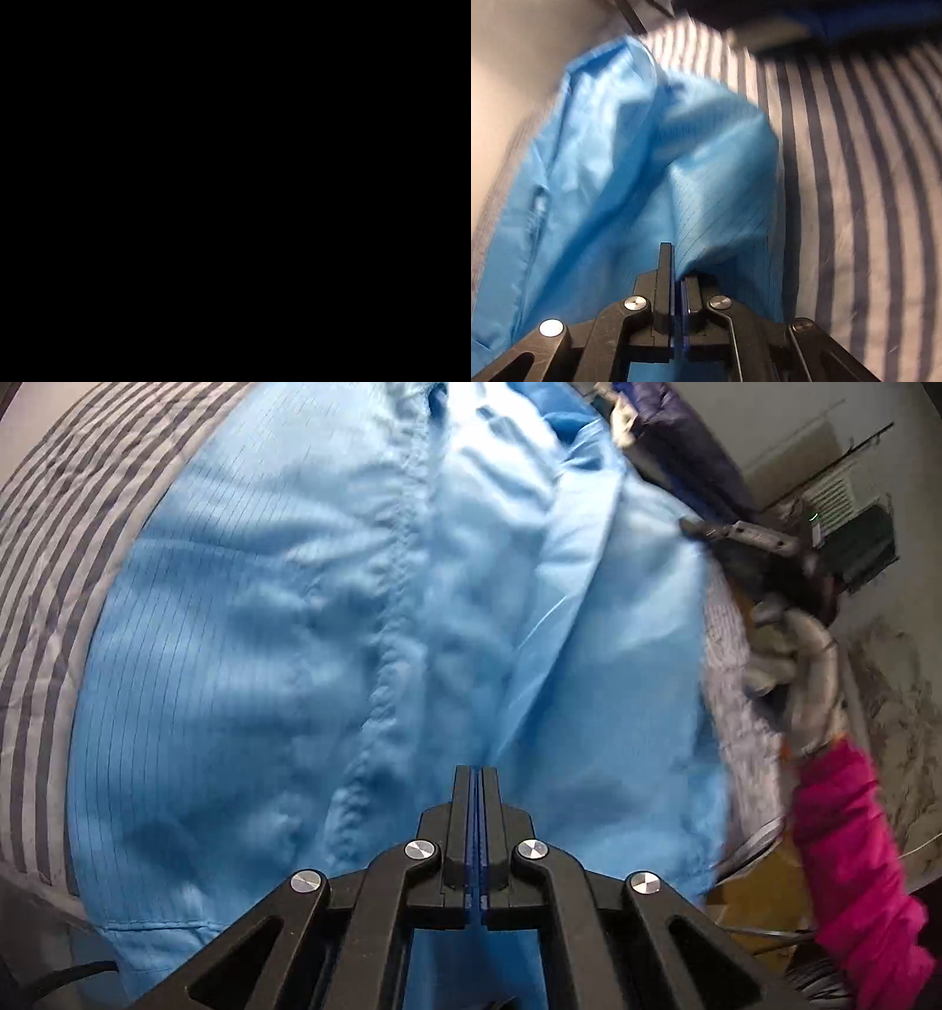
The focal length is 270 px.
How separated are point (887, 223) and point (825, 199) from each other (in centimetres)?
4.6

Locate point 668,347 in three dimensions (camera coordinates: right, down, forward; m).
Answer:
(-0.009, 0.045, 0.067)

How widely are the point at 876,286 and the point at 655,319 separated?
13.0 centimetres

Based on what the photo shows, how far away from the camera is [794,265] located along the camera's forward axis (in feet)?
0.521

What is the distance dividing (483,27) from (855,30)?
924mm

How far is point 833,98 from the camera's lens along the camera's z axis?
188 millimetres

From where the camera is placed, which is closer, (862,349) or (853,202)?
(862,349)

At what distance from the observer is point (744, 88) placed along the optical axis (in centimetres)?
23.6

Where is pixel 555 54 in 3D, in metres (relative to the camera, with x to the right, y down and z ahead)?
(-0.524, -0.484, 0.753)

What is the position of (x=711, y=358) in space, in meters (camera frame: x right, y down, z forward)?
(0.003, 0.050, 0.069)

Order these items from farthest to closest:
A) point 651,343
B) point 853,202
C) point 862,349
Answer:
1. point 853,202
2. point 862,349
3. point 651,343

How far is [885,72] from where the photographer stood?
0.170m

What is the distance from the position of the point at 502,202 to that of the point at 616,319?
0.501 meters

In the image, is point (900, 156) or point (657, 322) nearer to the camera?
point (657, 322)

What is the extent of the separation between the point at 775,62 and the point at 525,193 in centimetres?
37.1

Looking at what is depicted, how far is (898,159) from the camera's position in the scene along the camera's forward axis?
0.484 ft

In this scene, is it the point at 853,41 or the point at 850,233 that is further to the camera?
the point at 853,41

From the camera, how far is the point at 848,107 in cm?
17.9

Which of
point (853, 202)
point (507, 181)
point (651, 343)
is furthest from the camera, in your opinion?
point (507, 181)

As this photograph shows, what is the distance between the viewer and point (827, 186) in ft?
0.550

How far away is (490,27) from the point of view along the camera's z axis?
0.506 m

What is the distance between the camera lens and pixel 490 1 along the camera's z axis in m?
0.488

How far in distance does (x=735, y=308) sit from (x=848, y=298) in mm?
99
